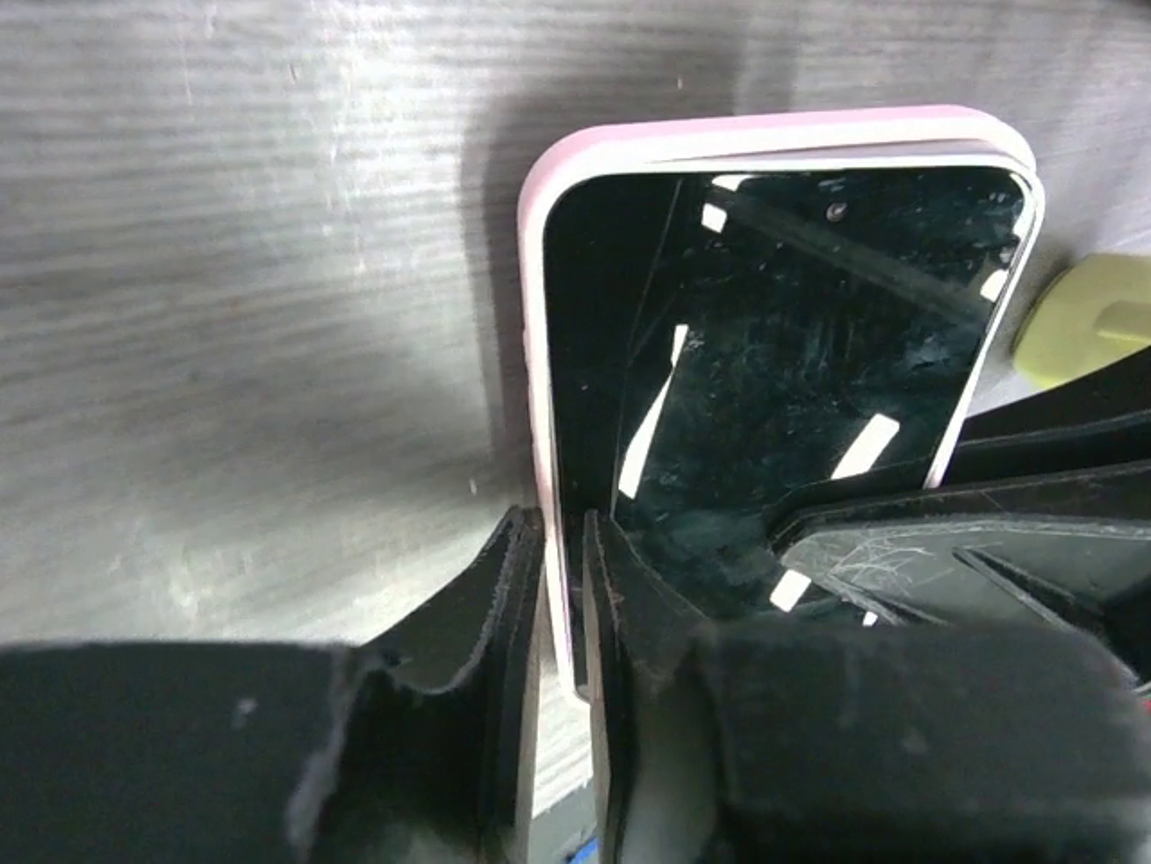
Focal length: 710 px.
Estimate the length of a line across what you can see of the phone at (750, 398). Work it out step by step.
Physical size ≈ 8.3 cm
Edges: (531, 412), (973, 385)
Apparent size = √((973 - 531)² + (412 - 385)²) = 443 px
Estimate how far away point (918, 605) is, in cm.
15.4
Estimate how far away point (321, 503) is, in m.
0.12
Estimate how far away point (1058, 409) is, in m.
0.15
